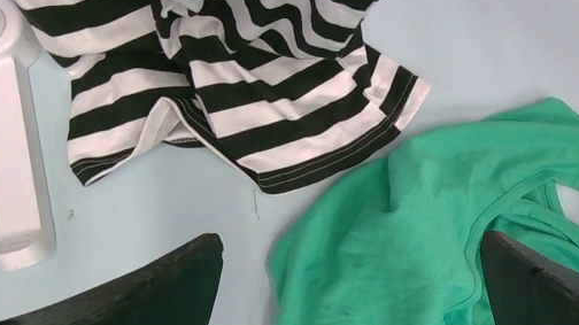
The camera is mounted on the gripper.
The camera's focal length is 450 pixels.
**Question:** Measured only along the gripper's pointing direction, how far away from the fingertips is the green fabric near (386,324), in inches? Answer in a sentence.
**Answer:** Ignoring sideways offset, the green fabric near (386,324) is ahead of the fingertips along the approach axis by 1.7 in.

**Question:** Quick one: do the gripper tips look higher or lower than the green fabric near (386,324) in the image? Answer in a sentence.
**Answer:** In the image, the gripper tips appear higher than the green fabric near (386,324).

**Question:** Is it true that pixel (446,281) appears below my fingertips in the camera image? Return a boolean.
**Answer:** True.

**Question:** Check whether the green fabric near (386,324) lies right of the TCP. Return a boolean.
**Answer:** True

